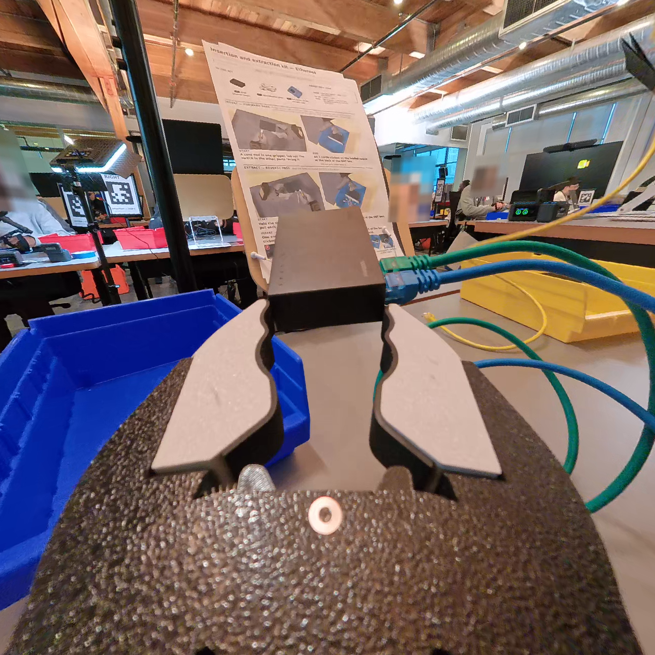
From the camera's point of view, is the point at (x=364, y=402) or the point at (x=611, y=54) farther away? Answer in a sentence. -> The point at (x=611, y=54) is further.
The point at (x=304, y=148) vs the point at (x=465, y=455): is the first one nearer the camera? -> no
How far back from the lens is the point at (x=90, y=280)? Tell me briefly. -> Looks like 222.6 cm.
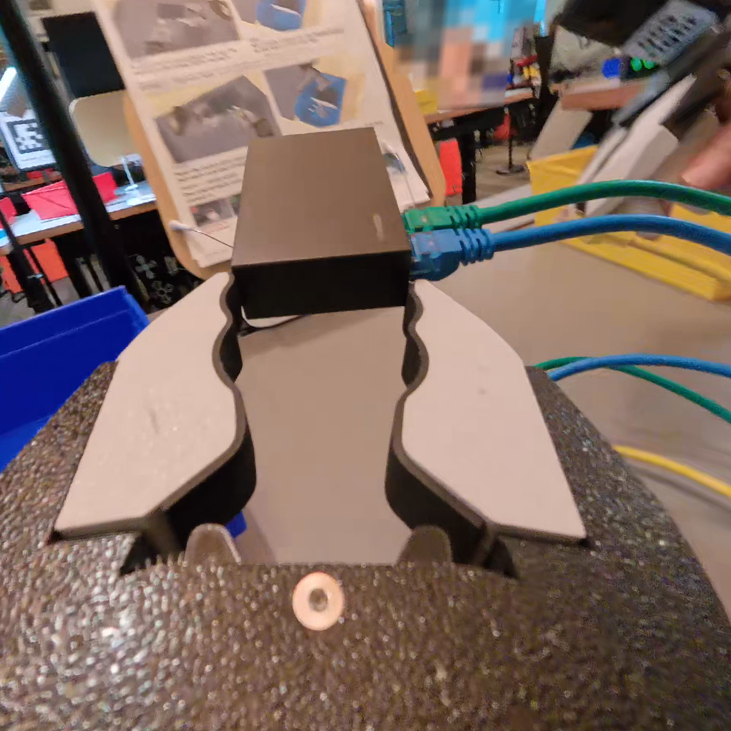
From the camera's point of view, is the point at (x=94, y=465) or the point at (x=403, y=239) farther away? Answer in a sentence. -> The point at (x=403, y=239) is further.
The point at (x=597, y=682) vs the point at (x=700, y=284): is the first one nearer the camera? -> yes
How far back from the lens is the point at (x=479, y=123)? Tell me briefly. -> Looks like 208.2 cm.
